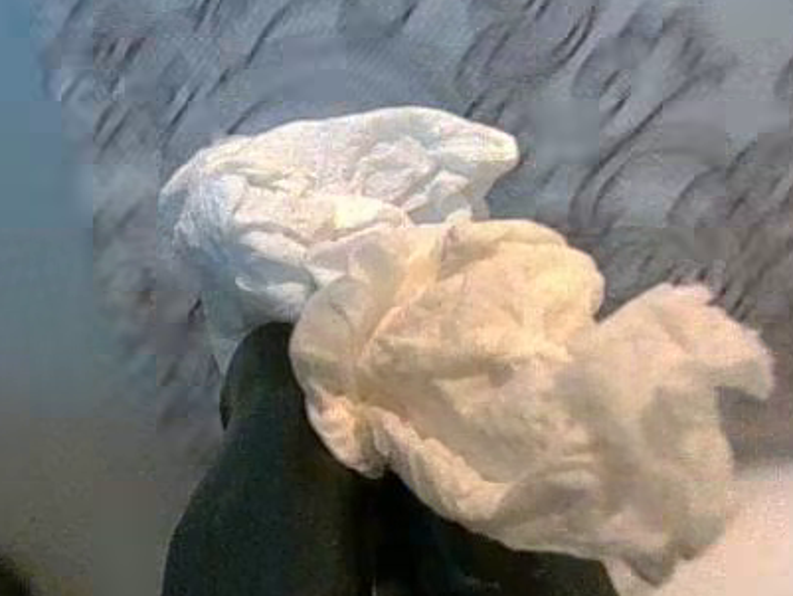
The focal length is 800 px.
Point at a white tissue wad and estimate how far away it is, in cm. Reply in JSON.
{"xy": [455, 363], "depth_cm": 6.3}
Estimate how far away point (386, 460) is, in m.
0.07
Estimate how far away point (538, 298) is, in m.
0.07
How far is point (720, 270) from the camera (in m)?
0.20
